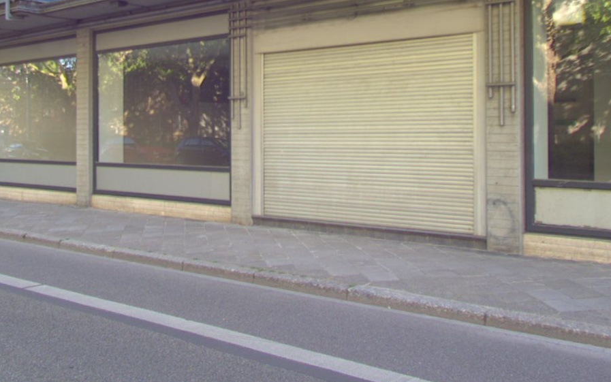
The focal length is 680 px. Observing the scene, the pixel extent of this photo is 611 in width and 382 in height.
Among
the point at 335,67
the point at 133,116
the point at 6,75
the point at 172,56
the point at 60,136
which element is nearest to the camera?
the point at 335,67

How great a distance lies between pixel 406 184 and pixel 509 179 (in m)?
1.37

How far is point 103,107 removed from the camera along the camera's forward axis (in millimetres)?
12812

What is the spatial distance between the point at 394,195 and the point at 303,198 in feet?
4.66

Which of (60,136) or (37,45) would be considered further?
(60,136)

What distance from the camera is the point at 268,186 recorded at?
1035 cm

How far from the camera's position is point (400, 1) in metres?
8.75

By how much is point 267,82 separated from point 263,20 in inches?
36.5

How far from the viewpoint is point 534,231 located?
826 cm

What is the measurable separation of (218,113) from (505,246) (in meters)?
14.5

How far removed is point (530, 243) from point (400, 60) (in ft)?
8.79

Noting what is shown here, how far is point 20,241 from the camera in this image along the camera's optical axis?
33.0ft

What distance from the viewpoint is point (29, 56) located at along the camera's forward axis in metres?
13.8

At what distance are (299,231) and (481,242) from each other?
2.63 metres

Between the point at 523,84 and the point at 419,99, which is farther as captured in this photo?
the point at 419,99

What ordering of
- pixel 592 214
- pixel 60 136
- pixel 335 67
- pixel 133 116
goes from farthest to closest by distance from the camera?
pixel 133 116 > pixel 60 136 > pixel 335 67 > pixel 592 214

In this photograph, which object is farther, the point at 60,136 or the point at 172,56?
the point at 60,136

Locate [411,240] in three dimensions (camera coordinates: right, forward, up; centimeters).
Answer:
(132, 904, -60)

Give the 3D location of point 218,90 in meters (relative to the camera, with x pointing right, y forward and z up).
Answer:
(-2.79, 21.58, 3.15)

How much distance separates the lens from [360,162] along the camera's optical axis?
372 inches

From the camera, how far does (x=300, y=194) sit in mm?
10015

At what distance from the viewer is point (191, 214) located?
1127 cm

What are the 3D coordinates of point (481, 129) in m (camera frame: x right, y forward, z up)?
(2.09, 8.48, 0.74)
